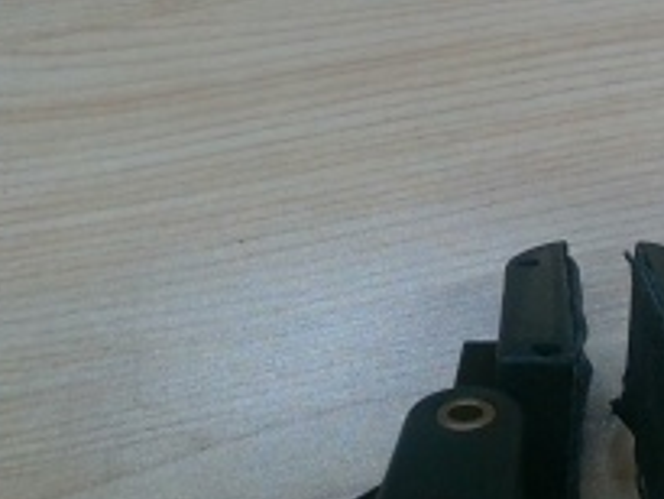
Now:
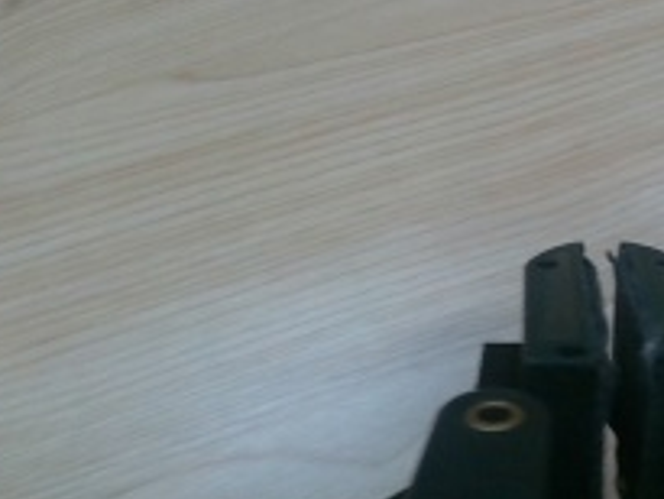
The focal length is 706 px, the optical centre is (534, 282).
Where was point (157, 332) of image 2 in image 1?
[360, 246]
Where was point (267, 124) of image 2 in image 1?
[478, 38]
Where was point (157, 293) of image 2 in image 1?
[360, 204]
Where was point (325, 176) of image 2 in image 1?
[543, 101]
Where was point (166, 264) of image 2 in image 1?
[370, 174]
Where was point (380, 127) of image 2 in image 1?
[603, 56]
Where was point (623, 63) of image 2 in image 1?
out of view
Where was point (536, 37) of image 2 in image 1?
out of view
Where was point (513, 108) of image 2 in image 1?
out of view
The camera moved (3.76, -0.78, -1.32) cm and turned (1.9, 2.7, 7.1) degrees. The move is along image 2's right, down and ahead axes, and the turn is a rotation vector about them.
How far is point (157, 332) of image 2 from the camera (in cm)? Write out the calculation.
In image 1: (360, 246)
Lens distortion: small
With the camera's turn undone = (360, 246) rotated by (-1.9, -2.7, -7.1) degrees = (323, 293)
Parallax in x = 323 − 157 = 166 px
Pixels from centre = 323 − 534 = -211 px
Depth = (focal length × move right − pixels from centre × move ahead) / parallax = (706 × 3.76 − (-211) × (-1.32)) / 166 = (2654.56 − 278.52) / 166 = 2376.04 / 166 = 14.3 cm
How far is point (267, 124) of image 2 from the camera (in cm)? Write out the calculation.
In image 1: (478, 38)
Lens distortion: small
With the camera's turn undone = (478, 38) rotated by (-1.9, -2.7, -7.1) degrees = (417, 73)
Parallax in x = 417 − 267 = 150 px
Pixels from centre = 417 − 534 = -117 px
Depth = (focal length × move right − pixels from centre × move ahead) / parallax = (706 × 3.76 − (-117) × (-1.32)) / 150 = (2654.56 − 154.44) / 150 = 2500.12 / 150 = 16.7 cm
